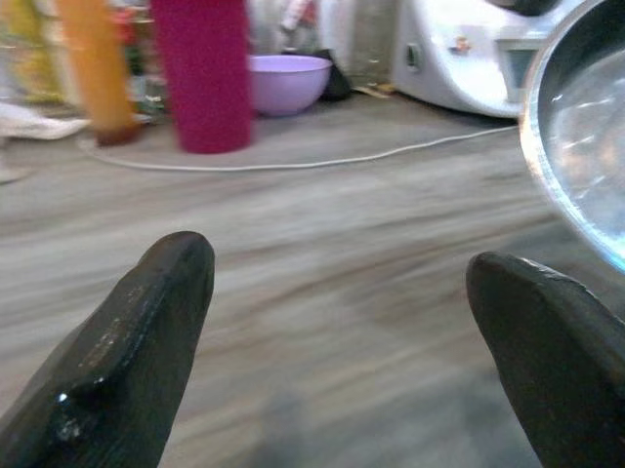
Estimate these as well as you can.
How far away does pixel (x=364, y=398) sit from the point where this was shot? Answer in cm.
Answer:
16.2
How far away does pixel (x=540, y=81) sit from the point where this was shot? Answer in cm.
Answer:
15.4
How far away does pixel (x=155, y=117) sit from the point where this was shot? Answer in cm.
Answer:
48.0
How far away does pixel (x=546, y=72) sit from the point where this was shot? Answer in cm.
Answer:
16.0
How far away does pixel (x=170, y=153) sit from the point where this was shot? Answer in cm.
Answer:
39.8
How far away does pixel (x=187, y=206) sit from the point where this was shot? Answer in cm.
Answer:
30.4
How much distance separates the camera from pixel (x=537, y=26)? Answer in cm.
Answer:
48.7
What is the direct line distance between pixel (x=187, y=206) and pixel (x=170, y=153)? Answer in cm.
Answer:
12.1
